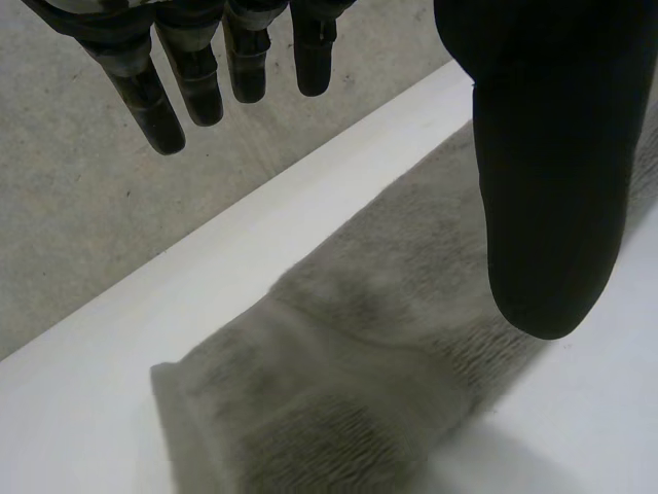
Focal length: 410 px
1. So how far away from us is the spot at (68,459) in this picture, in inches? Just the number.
12.7
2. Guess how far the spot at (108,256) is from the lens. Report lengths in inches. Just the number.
23.4
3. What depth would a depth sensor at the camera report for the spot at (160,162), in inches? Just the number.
23.8
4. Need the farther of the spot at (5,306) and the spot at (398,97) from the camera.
spot at (398,97)
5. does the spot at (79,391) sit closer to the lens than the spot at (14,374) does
Yep
